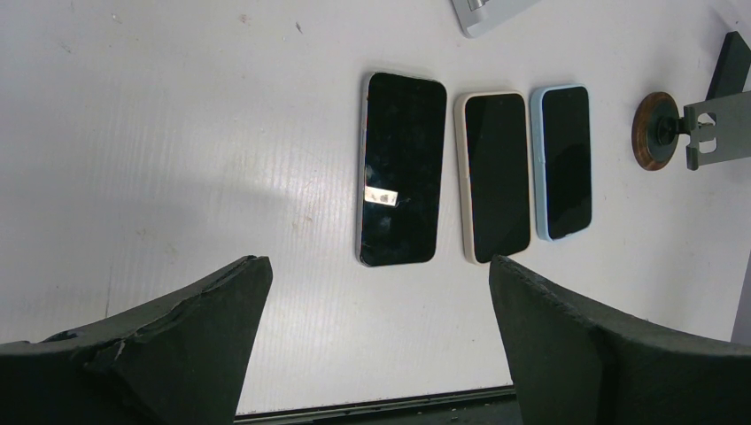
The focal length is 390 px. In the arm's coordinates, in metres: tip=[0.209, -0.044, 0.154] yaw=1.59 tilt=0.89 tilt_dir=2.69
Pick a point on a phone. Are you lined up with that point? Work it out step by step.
Phone: pixel (402, 99)
Going straight down, the gripper lands at: (284, 224)
Offset right in the picture ~ 0.087 m
Offset up in the picture ~ 0.090 m
Picture right, in the arm's axes = (cos(yaw), sin(yaw)) = (cos(1.59), sin(1.59)) = (-0.019, 1.000)
Picture up, in the arm's axes = (-sin(yaw), cos(yaw)) = (-1.000, -0.019)
Move = offset right * picture right + offset up * picture up = 0.087 * (-0.019, 1.000) + 0.090 * (-1.000, -0.019) = (-0.092, 0.085) m
Target = tip + move = (0.209, -0.044) + (-0.092, 0.085) = (0.117, 0.041) m
Length of the move = sqrt((-0.092)**2 + 0.085**2) = 0.125 m
Lined up (within 0.02 m)? 0.125 >= 0.02, so no
